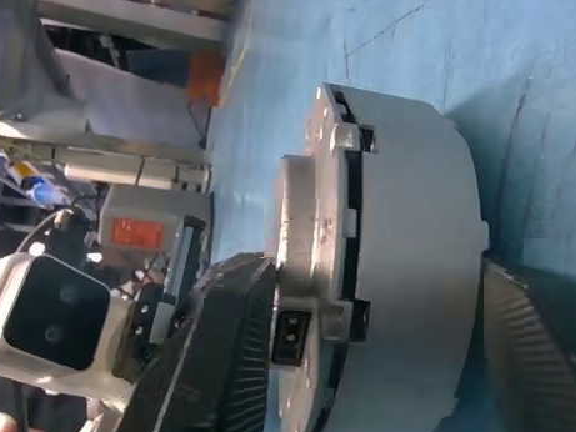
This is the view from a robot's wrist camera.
Q: What depth does the camera see point (560, 321) at? Give it in centimetres. Answer in JSON.
A: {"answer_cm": 7.3}
Q: What depth does the camera see point (407, 105) at? Give it in centimetres. Answer in JSON.
A: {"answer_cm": 12.5}
Q: What depth does the camera see point (534, 38) at? Give it in centimetres. Answer in JSON.
A: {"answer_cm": 10.3}
Q: What depth does the camera see point (51, 319) at? Give it in centimetres. Answer in JSON.
A: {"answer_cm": 20.9}
Q: What depth does the camera see point (51, 276) at? Give it in centimetres. Answer in JSON.
A: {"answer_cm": 21.4}
Q: What depth does the camera see point (319, 400) at? Give it in centimetres. Answer in JSON.
A: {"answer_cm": 10.2}
Q: Report the depth value at point (213, 383). Give it in centimetres. Answer in JSON.
A: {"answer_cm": 6.4}
Q: how far point (213, 383) from point (534, 38)
Give it in centimetres. Answer in JSON.
A: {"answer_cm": 9.5}
